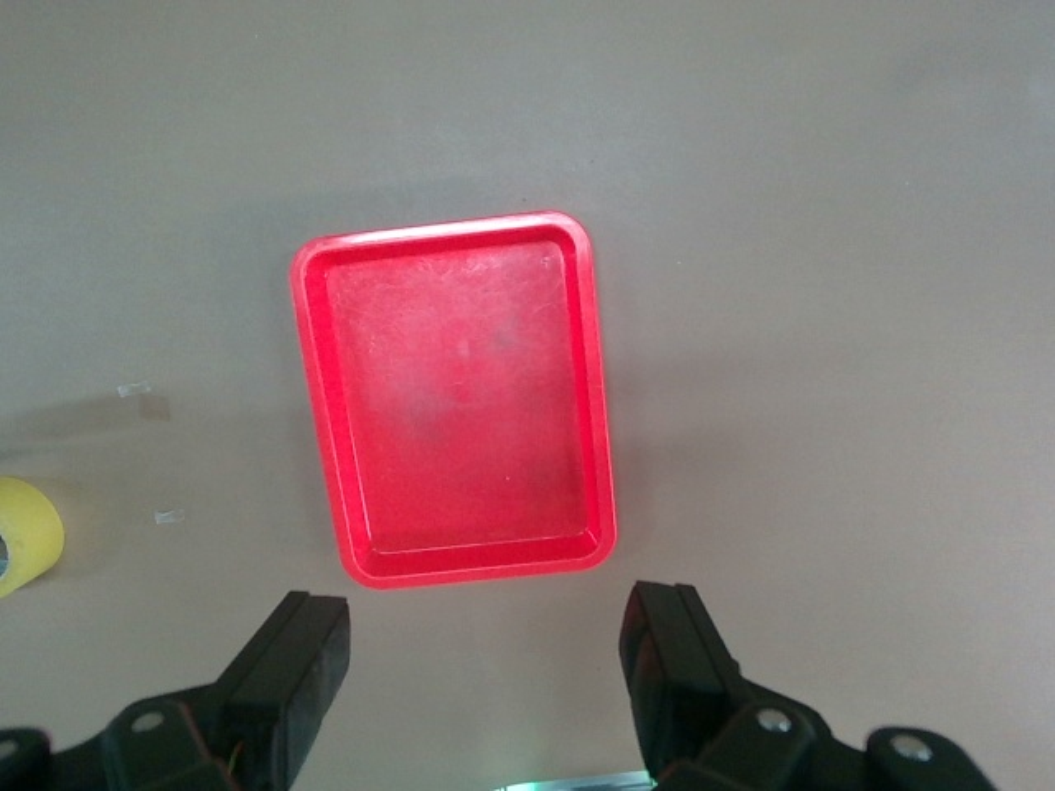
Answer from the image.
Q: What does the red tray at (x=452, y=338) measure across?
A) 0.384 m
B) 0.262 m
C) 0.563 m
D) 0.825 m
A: B) 0.262 m
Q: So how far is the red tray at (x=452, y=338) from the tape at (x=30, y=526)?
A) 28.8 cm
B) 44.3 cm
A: B) 44.3 cm
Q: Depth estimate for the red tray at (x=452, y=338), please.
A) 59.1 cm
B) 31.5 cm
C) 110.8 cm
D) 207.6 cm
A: A) 59.1 cm
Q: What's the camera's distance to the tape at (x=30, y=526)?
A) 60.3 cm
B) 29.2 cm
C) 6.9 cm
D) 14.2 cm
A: A) 60.3 cm
